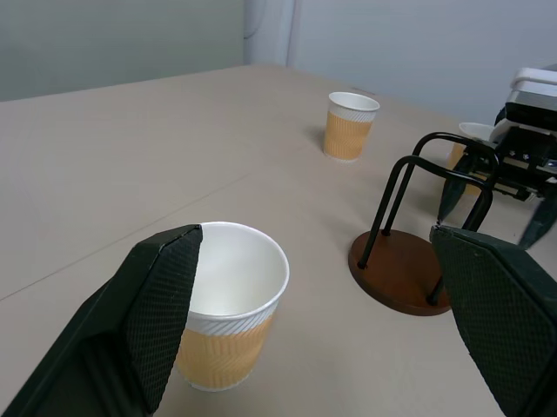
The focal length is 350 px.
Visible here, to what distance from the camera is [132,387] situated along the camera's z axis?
6.5cm

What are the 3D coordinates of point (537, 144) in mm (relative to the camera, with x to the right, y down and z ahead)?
(204, -51, 264)

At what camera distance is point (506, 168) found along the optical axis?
0.924ft

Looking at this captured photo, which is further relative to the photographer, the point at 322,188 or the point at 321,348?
the point at 322,188

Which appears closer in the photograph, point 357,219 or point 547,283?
point 547,283

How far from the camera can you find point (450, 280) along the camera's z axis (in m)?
0.09

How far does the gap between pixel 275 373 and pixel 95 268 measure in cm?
17.1

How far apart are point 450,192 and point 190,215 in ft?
0.82

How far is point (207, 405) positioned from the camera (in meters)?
0.21

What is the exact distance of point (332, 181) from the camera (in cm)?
43.4

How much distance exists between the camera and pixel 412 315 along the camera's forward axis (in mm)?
272

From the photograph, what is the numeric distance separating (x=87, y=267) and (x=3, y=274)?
0.06 m

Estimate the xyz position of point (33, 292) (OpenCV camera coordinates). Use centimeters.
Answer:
(-18.6, 6.4, 25.8)

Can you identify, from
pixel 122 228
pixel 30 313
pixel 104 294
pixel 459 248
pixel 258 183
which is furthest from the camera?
pixel 258 183

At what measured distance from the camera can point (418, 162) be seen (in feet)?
0.72

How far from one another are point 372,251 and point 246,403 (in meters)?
0.17

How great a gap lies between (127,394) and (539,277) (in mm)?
84

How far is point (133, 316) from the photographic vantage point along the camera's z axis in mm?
62

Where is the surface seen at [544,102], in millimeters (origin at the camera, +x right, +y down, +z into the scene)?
(179, -72, 226)

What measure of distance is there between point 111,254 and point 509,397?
0.30 m

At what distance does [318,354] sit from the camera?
0.24m

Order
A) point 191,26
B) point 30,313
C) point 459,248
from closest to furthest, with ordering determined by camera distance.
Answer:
point 459,248
point 30,313
point 191,26

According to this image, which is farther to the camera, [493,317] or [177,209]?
[177,209]
